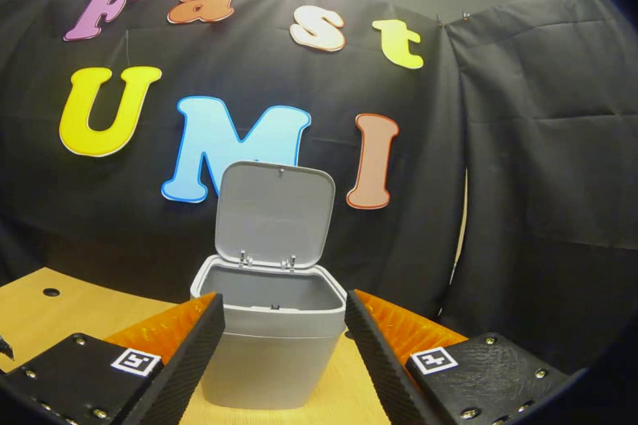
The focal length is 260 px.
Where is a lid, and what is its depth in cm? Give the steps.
Pixel: (276, 197)
Edges: (217, 208), (329, 221)
Span in pixels = sqrt((329 - 217)**2 + (221 - 208)**2) = 113 px
Actual span ~ 20.0 cm
Depth = focal length * actual span / span in pixels = 260 * 20.0 / 113 = 46.0 cm
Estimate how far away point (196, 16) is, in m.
0.66
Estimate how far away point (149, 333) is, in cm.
9.2
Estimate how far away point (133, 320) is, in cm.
51.5
